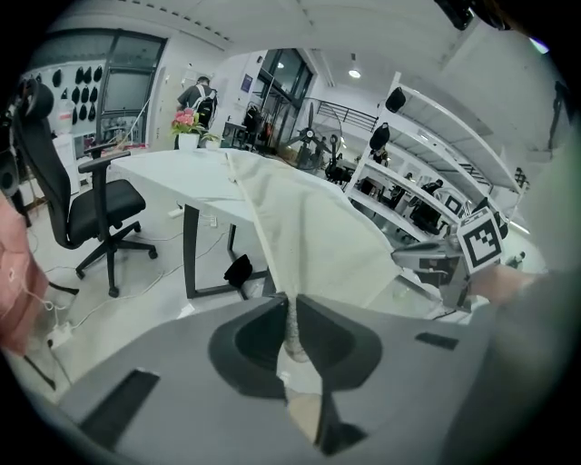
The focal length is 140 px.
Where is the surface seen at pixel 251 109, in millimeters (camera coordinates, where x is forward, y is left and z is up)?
(3057, 1065, 3360)

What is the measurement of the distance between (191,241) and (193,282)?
0.945ft

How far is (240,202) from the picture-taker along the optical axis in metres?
0.21

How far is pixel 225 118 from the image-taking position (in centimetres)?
230.0

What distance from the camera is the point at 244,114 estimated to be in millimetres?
3027

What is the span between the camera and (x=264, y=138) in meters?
4.36

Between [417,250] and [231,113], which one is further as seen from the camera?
[231,113]

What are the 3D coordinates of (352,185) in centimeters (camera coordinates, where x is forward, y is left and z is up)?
(125.1, -61.9, 42.7)

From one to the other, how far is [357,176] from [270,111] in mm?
4776

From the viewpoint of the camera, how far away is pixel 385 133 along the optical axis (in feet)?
2.94

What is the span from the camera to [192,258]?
1.681 feet

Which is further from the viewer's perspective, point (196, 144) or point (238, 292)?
point (238, 292)

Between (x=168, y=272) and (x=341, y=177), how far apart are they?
2913mm

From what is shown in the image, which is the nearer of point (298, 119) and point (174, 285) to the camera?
point (174, 285)

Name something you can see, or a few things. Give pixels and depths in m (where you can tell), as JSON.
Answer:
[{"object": "towel", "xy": [313, 232]}, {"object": "table", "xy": [173, 173], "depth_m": 0.221}]

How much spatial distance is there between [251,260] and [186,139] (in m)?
0.96

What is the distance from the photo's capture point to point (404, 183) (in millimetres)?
1028

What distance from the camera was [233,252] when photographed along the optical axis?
1.11m
